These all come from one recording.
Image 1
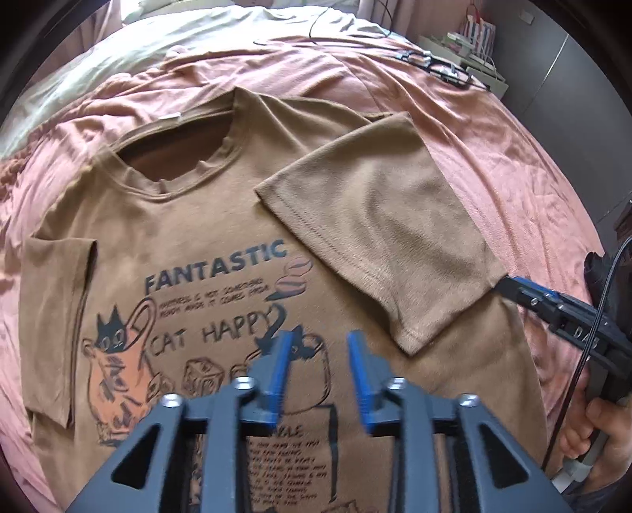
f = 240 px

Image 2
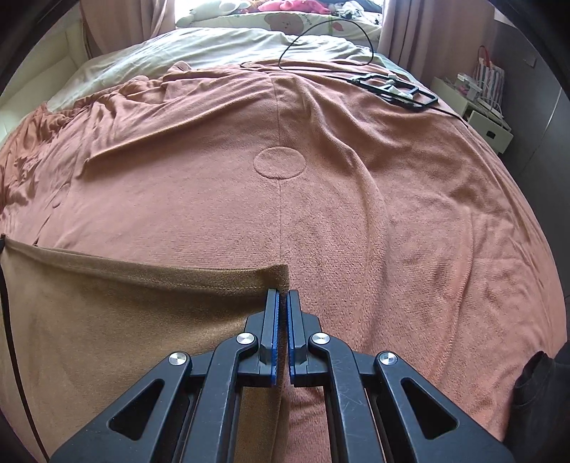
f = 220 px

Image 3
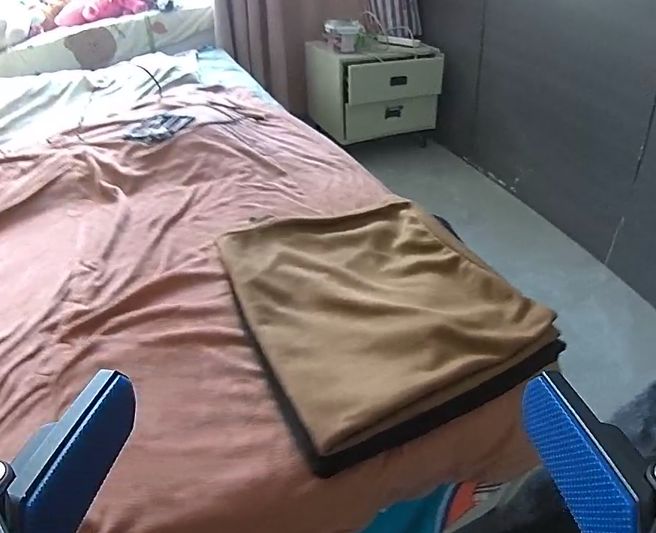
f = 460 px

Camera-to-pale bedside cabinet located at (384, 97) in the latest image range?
186.4 centimeters

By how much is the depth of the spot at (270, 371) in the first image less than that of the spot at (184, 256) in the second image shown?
10.4 centimeters

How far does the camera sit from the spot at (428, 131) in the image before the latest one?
27.1 centimeters

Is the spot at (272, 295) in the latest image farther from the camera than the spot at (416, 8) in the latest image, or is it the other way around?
the spot at (416, 8) in the latest image

